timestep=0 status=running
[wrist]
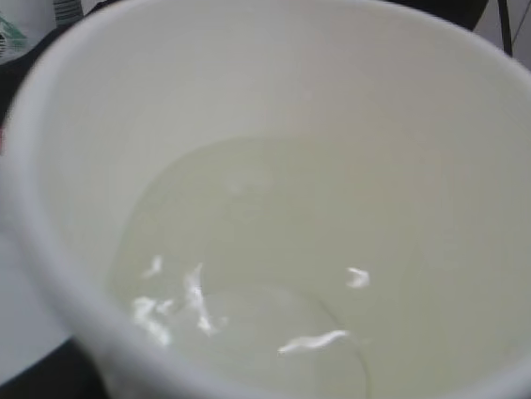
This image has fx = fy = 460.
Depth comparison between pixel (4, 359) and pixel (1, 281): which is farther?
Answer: Pixel (1, 281).
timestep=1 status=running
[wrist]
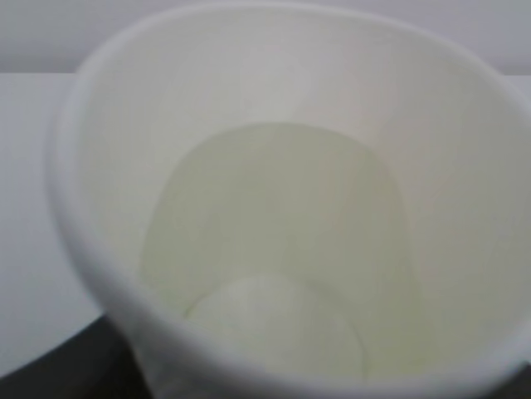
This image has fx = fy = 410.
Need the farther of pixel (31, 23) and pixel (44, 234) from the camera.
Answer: Pixel (31, 23).
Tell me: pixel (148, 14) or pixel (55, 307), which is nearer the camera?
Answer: Pixel (55, 307).
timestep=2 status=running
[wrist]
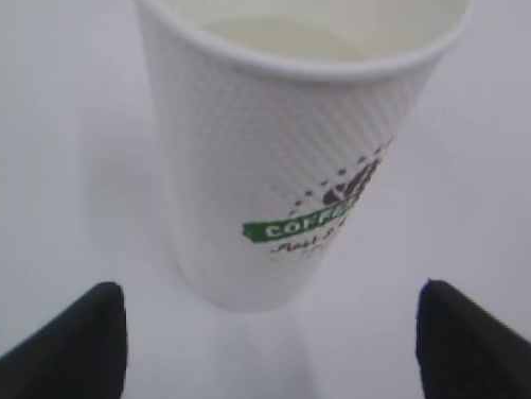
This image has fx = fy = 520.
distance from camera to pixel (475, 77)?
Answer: 32.4 cm.
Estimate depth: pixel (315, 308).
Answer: 20.1 cm.
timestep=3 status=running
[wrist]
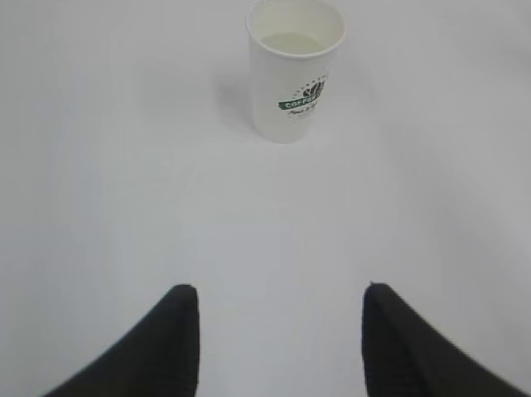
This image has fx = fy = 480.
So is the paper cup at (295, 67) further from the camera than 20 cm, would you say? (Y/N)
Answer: Y.
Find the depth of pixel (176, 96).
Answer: 51.1 cm.
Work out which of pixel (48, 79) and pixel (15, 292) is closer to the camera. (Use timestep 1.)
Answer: Pixel (15, 292).
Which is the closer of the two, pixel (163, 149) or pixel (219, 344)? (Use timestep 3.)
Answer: Pixel (219, 344).
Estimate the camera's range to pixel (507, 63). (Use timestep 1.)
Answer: 38.8 cm.
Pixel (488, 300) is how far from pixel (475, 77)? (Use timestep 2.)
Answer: 16.6 cm.
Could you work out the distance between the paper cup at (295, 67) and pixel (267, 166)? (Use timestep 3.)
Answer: 10.7 cm.
